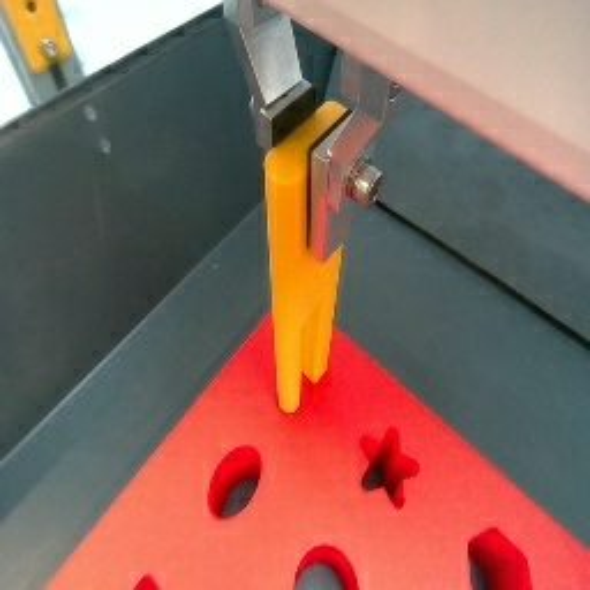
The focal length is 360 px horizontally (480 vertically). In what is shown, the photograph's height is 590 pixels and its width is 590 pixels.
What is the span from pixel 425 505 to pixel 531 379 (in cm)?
16.3

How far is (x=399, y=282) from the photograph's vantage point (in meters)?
0.354

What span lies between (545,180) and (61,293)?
0.416 m

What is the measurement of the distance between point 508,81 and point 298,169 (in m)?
0.069

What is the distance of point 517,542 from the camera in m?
0.201

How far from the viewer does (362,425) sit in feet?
0.769

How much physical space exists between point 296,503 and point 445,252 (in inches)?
10.22

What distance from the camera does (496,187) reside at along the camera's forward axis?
13.44 inches

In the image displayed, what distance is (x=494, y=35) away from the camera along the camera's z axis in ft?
0.203

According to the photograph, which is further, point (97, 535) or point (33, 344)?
point (33, 344)

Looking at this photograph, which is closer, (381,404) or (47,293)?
(381,404)

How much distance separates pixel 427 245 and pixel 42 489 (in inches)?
14.84

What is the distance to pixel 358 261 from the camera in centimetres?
36.8

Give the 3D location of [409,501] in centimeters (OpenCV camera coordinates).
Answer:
(7.1, 9.2, 21.2)

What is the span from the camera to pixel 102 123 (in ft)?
0.866

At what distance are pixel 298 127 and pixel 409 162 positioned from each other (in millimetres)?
286

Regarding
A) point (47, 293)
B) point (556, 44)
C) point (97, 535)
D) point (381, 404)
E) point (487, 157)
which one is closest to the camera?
point (556, 44)

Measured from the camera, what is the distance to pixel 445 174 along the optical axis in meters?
0.363

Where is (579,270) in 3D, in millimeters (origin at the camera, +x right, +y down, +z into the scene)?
(256, -16, 313)

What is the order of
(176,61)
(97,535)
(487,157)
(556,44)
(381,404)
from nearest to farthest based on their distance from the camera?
1. (556,44)
2. (97,535)
3. (381,404)
4. (176,61)
5. (487,157)

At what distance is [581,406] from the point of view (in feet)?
0.960

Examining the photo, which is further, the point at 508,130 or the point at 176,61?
the point at 176,61

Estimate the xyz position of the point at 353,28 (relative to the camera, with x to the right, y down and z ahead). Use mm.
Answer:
(14, -43, 77)
